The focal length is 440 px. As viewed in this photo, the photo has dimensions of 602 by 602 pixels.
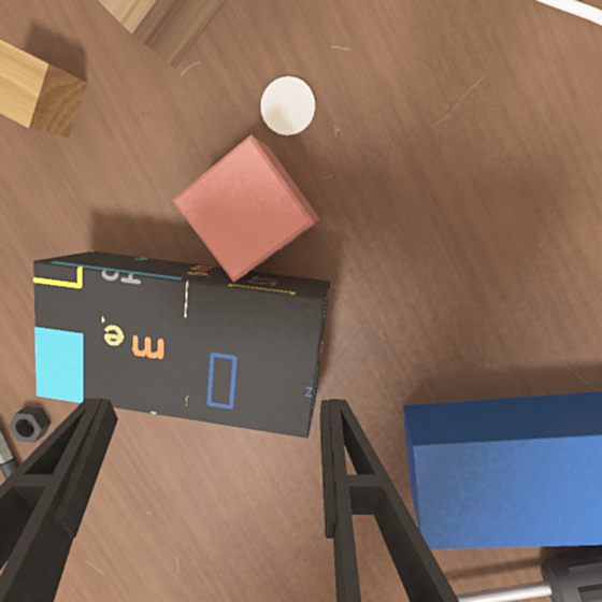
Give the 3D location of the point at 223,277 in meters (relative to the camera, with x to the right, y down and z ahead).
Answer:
(-0.032, -0.010, 0.181)

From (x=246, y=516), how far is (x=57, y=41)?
248 millimetres

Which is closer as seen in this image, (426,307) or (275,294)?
(275,294)

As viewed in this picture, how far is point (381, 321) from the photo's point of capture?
0.670 feet

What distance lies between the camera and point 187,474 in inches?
9.18

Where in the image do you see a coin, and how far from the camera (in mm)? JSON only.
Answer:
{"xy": [288, 105], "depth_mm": 187}

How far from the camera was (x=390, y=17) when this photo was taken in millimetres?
178

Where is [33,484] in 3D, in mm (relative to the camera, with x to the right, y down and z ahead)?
(-49, 34, 81)

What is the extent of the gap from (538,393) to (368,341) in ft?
0.269

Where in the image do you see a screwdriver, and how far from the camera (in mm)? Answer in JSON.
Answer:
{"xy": [558, 582], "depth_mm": 200}

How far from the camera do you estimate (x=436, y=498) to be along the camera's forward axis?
0.586ft

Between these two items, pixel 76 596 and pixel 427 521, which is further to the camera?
pixel 76 596

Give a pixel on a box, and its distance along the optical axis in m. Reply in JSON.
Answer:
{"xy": [181, 340], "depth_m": 0.172}

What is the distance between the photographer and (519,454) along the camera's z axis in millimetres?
171

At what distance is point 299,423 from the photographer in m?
0.174

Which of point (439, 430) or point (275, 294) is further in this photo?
point (439, 430)

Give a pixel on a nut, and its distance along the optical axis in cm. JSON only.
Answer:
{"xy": [24, 427], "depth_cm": 23.5}

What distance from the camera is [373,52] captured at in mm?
181

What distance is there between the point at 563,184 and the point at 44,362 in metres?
0.229

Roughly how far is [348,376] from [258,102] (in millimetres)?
132

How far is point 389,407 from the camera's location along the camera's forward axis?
0.212 m

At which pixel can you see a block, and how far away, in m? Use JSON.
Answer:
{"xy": [246, 208], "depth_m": 0.162}
